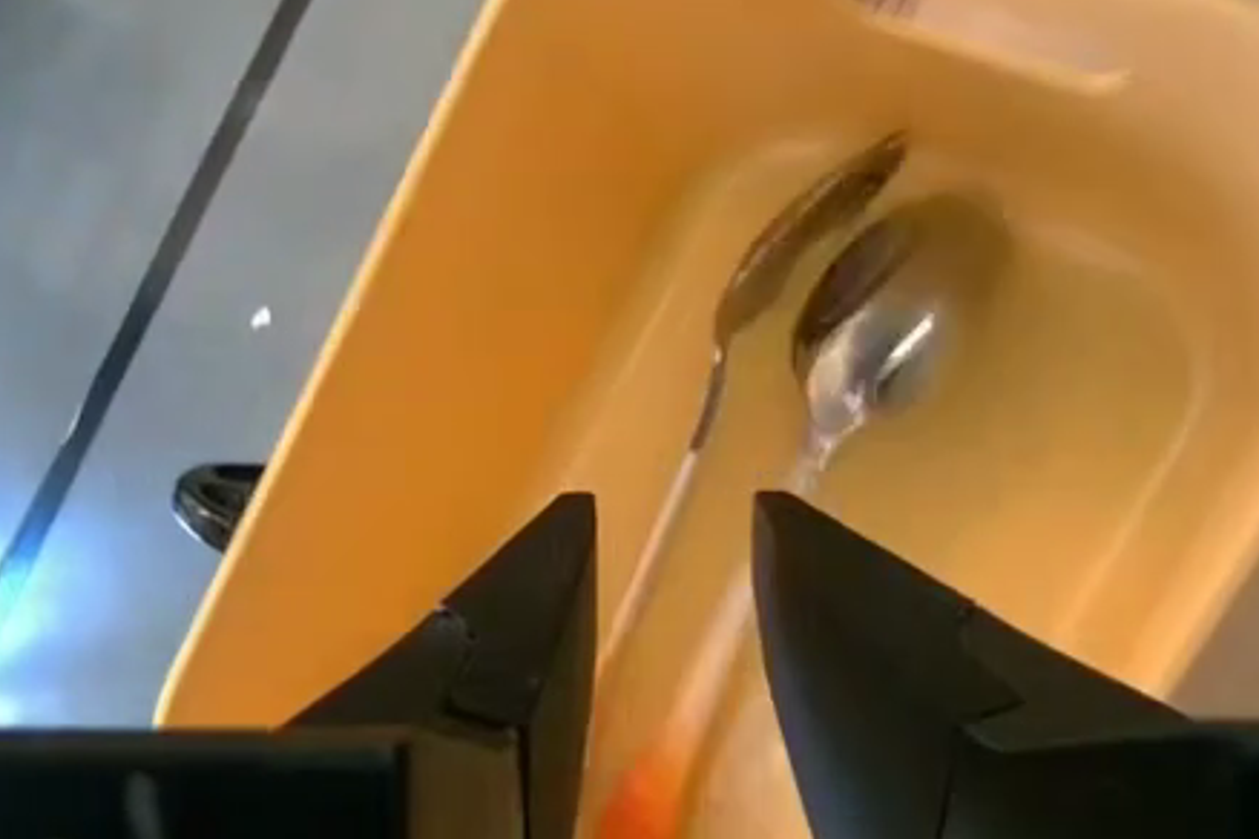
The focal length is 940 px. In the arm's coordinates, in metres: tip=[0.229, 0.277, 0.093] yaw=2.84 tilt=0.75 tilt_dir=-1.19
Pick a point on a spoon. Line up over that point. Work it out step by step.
Spoon: pixel (912, 271)
Where the gripper would land: (885, 554)
Error right in the picture ≈ 0.012 m
Error up in the picture ≈ 0.056 m
Picture right, in the arm's axes = (cos(yaw), sin(yaw)) = (cos(2.84), sin(2.84)) = (-0.955, 0.297)
Picture up, in the arm's axes = (-sin(yaw), cos(yaw)) = (-0.297, -0.955)
Move = error right * picture right + error up * picture up = 0.012 * (-0.955, 0.297) + 0.056 * (-0.297, -0.955) = (-0.028, -0.050) m
New position = tip + move = (0.229, 0.277) + (-0.028, -0.050) = (0.201, 0.227) m
Length of the move = sqrt((-0.028)^2 + (-0.050)^2) = 0.057 m
Lined up to begin with (within 0.02 m)? 0.057 >= 0.02, so no
